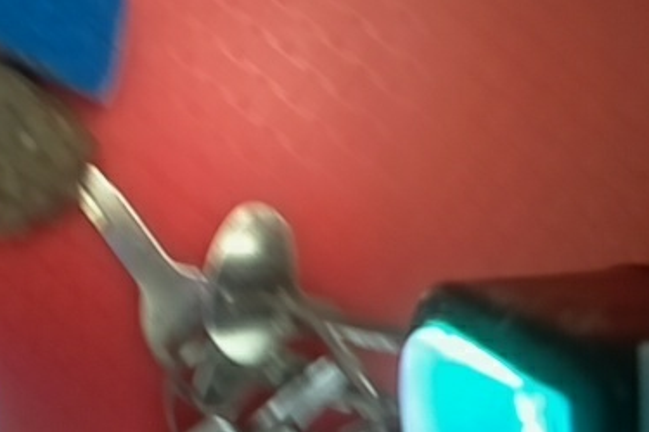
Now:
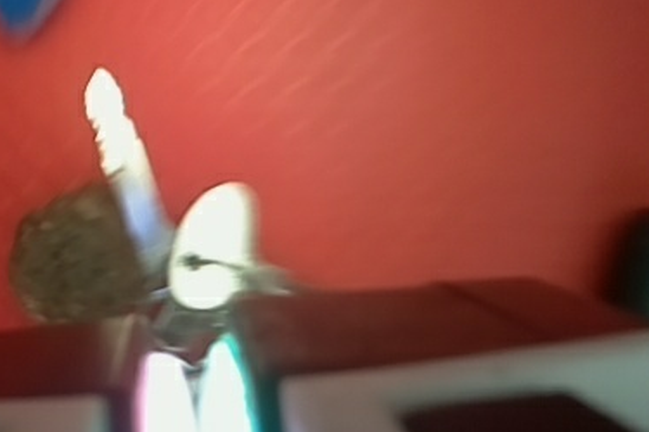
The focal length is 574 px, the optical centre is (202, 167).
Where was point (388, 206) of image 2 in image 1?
[447, 216]
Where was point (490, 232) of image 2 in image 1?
[566, 234]
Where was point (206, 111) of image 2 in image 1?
[226, 127]
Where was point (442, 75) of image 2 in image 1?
[490, 60]
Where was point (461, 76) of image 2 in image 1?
[512, 59]
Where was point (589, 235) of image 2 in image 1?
out of view
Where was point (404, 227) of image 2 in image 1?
[467, 239]
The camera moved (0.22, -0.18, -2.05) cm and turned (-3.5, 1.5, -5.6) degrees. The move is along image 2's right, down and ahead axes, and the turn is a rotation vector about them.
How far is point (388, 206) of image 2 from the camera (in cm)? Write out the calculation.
In image 1: (447, 216)
Lens distortion: small
Without the rotation = (447, 216) rotated by (3.5, -1.5, 5.6) degrees = (424, 203)
Disparity in x = 424 − 388 = 36 px
Pixels from centre = 424 − 202 = 222 px
Depth = (focal length × move right − pixels from centre × move ahead) ÷ disparity = (574 × 0.22 − 222 × (-2.05)) ÷ 36 = (126.28 − (-455.1)) ÷ 36 = 581.38 ÷ 36 = 16.1 cm
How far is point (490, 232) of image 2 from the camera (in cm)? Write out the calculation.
In image 1: (566, 234)
Lens distortion: too large to triangulate
Estimated depth ≈ 16.0 cm
